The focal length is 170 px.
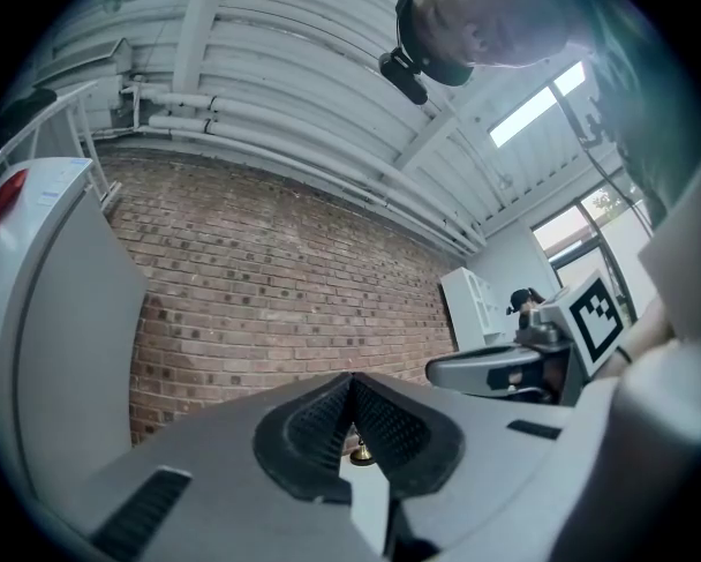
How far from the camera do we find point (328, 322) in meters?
0.892

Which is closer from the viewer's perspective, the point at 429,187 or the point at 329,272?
the point at 329,272

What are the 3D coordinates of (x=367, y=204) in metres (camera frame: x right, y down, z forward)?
(0.158, -0.721, 1.563)

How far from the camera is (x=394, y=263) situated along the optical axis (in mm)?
1421

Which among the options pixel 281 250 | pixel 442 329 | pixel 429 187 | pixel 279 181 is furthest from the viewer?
pixel 429 187

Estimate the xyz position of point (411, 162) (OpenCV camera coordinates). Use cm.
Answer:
(53.3, -105.2, 132.3)

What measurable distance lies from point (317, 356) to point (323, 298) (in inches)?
12.10

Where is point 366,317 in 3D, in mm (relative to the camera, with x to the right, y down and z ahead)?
(95, 225, 1035)

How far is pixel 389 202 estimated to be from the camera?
1527 millimetres

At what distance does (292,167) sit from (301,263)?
826 mm

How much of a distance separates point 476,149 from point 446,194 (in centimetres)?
62.5

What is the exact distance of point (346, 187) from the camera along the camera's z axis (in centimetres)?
129.5

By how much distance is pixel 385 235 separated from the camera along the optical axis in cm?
152.2

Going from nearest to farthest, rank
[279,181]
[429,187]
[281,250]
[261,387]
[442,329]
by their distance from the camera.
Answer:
[261,387] < [281,250] < [279,181] < [442,329] < [429,187]

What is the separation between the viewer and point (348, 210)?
1401mm

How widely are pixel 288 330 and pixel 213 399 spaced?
436 millimetres

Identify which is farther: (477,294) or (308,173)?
(477,294)

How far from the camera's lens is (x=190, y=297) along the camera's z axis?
1.936ft

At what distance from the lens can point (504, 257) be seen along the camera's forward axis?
6.674ft

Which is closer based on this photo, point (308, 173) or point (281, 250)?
point (281, 250)

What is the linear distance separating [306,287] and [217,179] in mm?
933

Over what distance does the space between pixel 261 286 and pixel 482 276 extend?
2873mm

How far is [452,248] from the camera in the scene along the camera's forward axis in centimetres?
230.3
